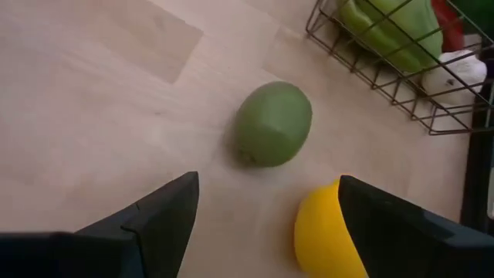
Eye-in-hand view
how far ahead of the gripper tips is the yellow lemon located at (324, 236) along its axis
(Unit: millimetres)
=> I'd say 31 mm.
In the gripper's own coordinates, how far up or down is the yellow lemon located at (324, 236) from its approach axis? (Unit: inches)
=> The gripper should go 2.2 in down.
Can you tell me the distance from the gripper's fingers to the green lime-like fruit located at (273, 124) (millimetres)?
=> Something like 56 mm.
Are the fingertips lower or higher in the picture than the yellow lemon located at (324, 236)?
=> In the picture, the fingertips appear higher than the yellow lemon located at (324, 236).
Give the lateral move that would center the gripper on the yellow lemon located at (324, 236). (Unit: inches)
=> It's 1.5 in right.
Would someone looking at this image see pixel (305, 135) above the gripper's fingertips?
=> Yes.
